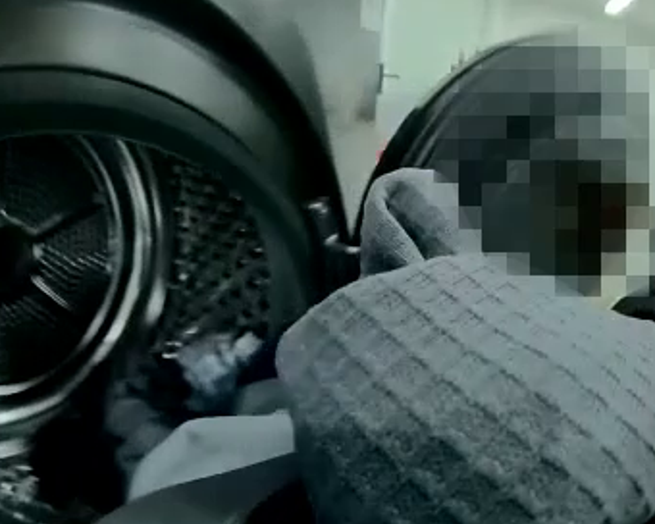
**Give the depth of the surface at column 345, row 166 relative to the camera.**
~23.9 cm.

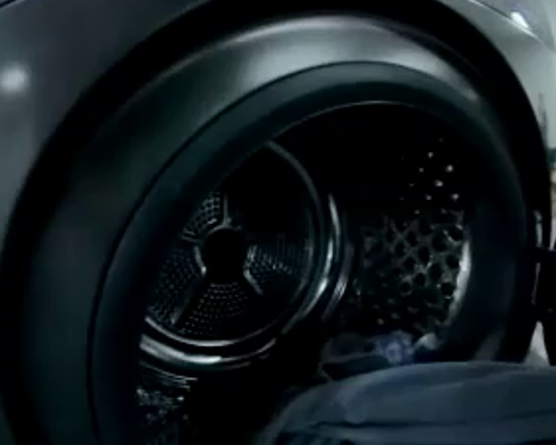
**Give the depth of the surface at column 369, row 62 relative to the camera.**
~15.4 cm.

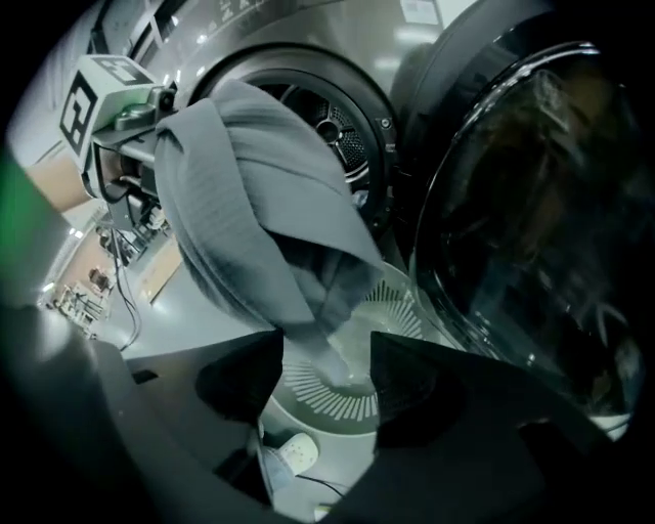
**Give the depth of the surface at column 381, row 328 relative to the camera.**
~36.1 cm.

